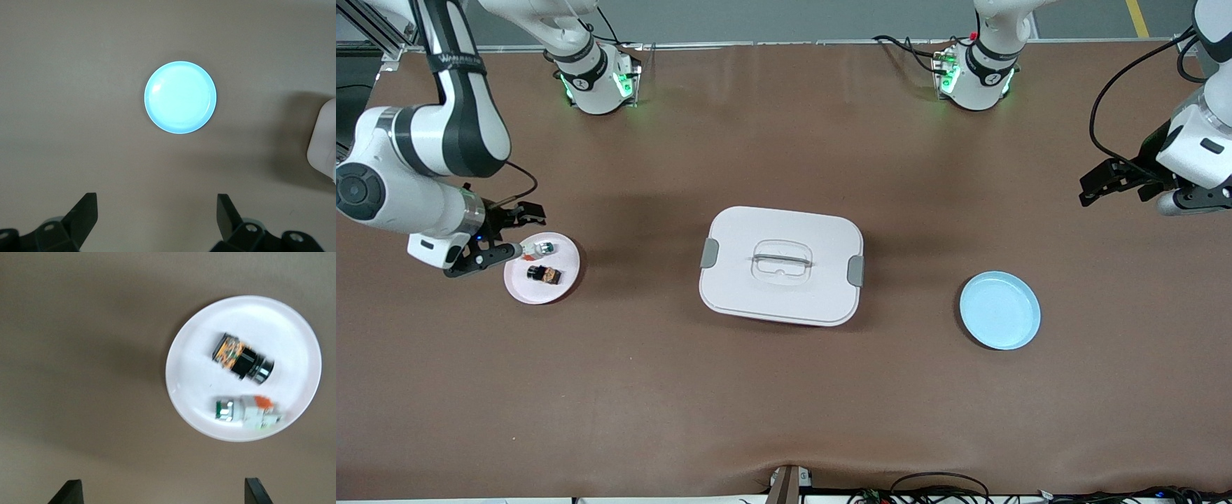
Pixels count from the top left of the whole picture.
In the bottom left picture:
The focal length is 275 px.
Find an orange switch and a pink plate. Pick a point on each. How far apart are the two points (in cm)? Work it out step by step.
Orange switch: at (239, 358), depth ~ 30.6 cm
Pink plate: at (294, 333), depth ~ 31.5 cm
Gap across the image ~ 7.2 cm
Depth gap = 31.5 - 30.6 = 0.9 cm
Total distance = sqrt(gap across the image**2 + depth gap**2) = sqrt(7.2**2 + 0.9**2) = 7.3 cm
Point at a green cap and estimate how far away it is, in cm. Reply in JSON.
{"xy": [249, 411], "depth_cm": 33.5}
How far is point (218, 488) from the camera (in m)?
0.41
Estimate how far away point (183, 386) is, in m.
0.35
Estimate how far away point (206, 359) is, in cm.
33.6
